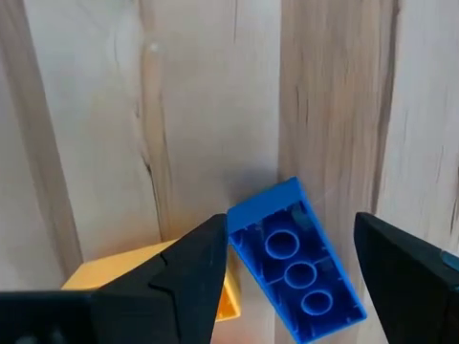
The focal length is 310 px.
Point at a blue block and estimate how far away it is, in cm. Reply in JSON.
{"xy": [298, 260], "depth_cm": 12.0}
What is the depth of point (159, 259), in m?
0.072
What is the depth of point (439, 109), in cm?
12.4
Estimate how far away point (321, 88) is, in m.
0.119
